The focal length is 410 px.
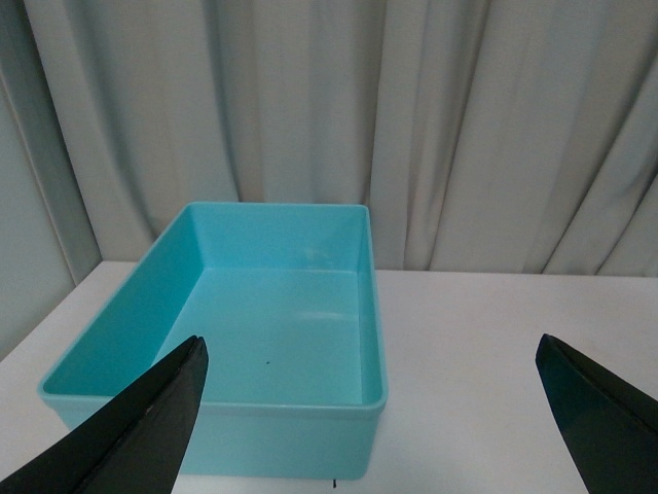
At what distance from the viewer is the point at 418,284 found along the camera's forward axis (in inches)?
22.45

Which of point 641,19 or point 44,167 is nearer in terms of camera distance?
point 641,19

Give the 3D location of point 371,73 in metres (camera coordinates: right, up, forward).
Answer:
(0.048, 0.201, 0.460)

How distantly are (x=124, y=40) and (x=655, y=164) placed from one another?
63.5 cm

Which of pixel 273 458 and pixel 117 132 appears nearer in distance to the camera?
pixel 273 458

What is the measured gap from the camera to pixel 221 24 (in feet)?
1.444

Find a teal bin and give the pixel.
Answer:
(221, 407)

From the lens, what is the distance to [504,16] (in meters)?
0.407

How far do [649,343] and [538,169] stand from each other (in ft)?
0.788

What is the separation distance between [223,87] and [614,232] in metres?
0.535

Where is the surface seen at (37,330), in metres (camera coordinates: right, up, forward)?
(-0.349, -0.093, 0.487)

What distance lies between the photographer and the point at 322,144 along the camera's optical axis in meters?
0.496

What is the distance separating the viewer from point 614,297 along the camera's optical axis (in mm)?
545

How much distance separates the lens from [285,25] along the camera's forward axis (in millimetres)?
418

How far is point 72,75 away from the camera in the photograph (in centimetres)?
45.6

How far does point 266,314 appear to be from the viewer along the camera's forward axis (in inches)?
19.81

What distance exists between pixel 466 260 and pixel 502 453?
0.933ft

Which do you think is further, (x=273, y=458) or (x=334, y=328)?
(x=334, y=328)
